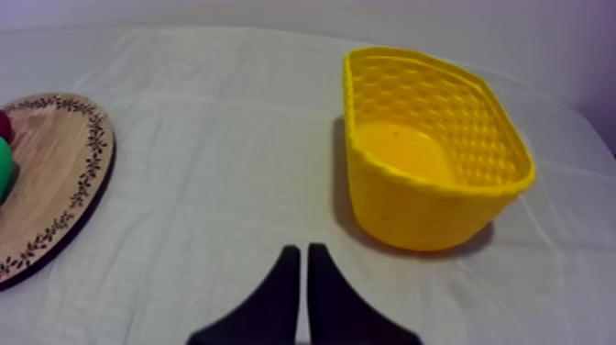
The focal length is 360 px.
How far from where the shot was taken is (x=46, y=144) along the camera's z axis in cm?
33.5

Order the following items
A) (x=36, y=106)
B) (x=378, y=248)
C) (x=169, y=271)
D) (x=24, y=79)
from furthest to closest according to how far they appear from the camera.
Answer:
(x=24, y=79)
(x=36, y=106)
(x=378, y=248)
(x=169, y=271)

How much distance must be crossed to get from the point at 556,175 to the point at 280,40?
496 mm

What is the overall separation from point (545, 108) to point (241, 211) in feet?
1.98

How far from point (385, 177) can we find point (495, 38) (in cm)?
50.8

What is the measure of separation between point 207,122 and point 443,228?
0.28m

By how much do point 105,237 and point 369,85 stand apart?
324mm

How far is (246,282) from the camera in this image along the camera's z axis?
0.28 metres

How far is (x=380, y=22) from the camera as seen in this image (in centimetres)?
58.5

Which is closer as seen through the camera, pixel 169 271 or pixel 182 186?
pixel 169 271

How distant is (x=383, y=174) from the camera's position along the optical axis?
249 millimetres

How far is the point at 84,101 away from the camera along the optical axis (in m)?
0.39

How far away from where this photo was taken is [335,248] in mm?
313

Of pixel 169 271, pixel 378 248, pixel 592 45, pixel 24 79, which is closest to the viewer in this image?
pixel 169 271

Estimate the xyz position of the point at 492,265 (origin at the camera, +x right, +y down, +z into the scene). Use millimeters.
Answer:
(176, 92, 322)

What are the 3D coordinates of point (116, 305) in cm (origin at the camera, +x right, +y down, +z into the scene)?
(-15.9, 10.3, 23.5)

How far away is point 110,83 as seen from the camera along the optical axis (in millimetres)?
435

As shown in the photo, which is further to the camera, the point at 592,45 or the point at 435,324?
the point at 592,45

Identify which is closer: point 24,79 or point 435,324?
point 435,324

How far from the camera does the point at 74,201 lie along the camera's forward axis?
282 mm

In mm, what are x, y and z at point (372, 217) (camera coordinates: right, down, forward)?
(46, 37, 300)

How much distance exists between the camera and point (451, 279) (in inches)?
12.01

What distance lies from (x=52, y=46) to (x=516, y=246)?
31.12 inches
